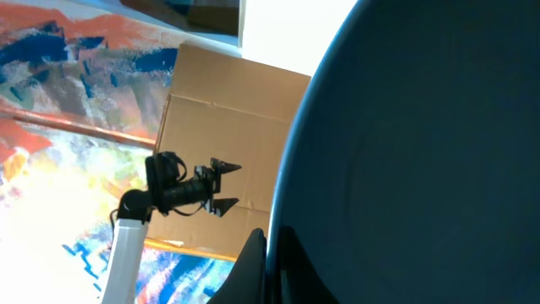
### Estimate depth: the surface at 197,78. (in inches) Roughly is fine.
45 inches.

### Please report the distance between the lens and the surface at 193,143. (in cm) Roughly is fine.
113 centimeters.

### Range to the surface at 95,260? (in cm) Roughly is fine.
110 centimeters.

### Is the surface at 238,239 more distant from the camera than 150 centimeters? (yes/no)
No.

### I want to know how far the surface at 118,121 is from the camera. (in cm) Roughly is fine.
112 centimeters.

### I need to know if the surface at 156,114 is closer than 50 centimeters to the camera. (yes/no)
No.

